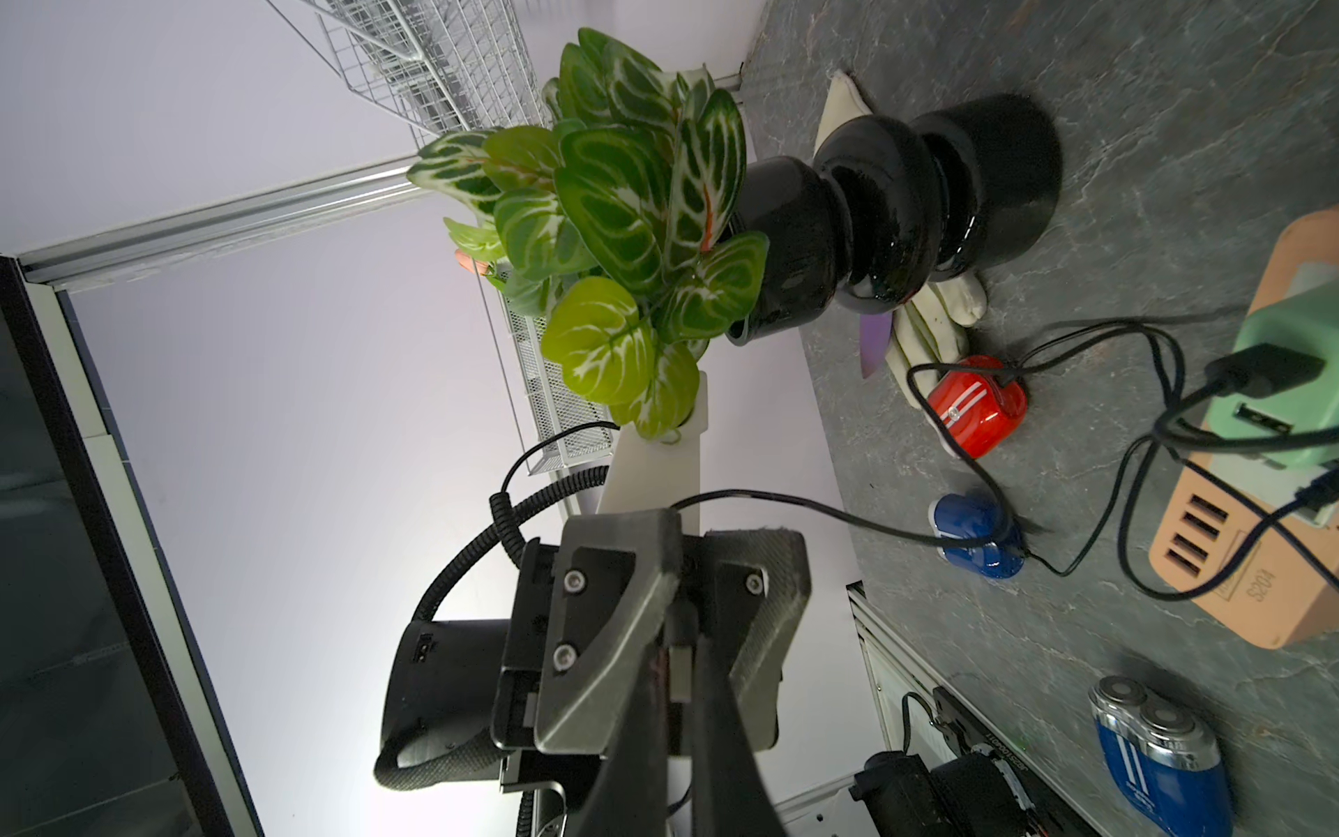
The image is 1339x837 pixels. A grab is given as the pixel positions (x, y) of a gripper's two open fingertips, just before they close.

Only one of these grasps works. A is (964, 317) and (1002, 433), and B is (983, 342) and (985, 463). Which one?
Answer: B

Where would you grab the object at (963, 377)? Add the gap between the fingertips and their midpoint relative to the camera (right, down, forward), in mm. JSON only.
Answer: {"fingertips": [[976, 344], [1008, 461]], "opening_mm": 80, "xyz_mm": [222, -3, 326]}

